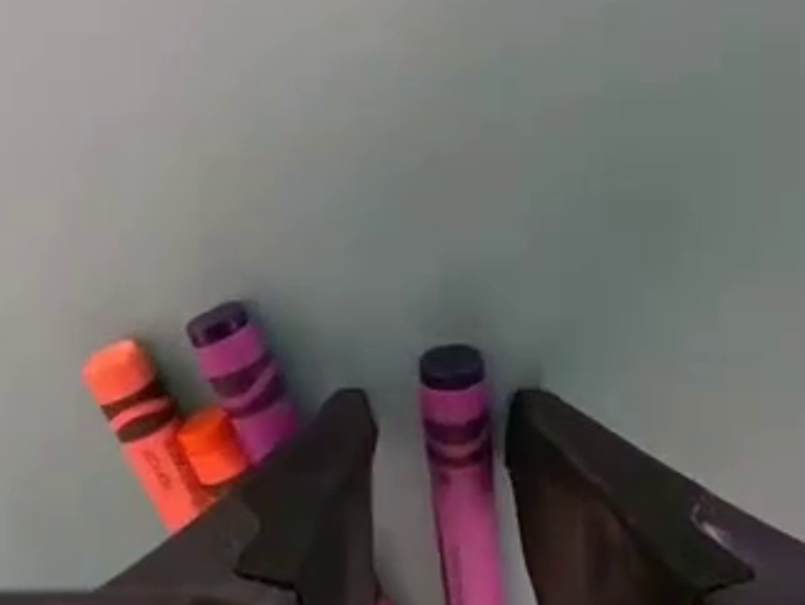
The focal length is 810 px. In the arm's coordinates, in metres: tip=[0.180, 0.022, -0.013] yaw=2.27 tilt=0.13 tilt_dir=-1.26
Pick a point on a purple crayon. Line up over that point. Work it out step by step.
Purple crayon: at (458, 508)
Where the gripper would land: (442, 433)
Offset right in the picture ~ 0.002 m
Offset up in the picture ~ -0.003 m
Picture right, in the arm's axes = (cos(yaw), sin(yaw)) = (cos(2.27), sin(2.27)) = (-0.644, 0.765)
Picture up, in the arm's axes = (-sin(yaw), cos(yaw)) = (-0.765, -0.644)
Move = offset right * picture right + offset up * picture up = 0.002 * (-0.644, 0.765) + (-0.003) * (-0.765, -0.644) = (0.001, 0.003) m
New position = tip + move = (0.180, 0.022) + (0.001, 0.003) = (0.181, 0.025) m
Length of the move = sqrt(0.001**2 + 0.003**2) = 0.003 m
Lined up to begin with (within 0.02 m)? 0.003 < 0.02, so yes
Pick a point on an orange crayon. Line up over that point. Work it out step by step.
Orange crayon: at (141, 433)
Where the gripper would land: (442, 433)
Offset right in the picture ~ -0.036 m
Offset up in the picture ~ 0.005 m
Picture right, in the arm's axes = (cos(yaw), sin(yaw)) = (cos(2.27), sin(2.27)) = (-0.644, 0.765)
Picture up, in the arm's axes = (-sin(yaw), cos(yaw)) = (-0.765, -0.644)
Move = offset right * picture right + offset up * picture up = -0.036 * (-0.644, 0.765) + 0.005 * (-0.765, -0.644) = (0.019, -0.031) m
New position = tip + move = (0.180, 0.022) + (0.019, -0.031) = (0.199, -0.009) m
Length of the move = sqrt(0.019**2 + (-0.031)**2) = 0.036 m
Lined up to begin with (within 0.02 m)? 0.036 >= 0.02, so no
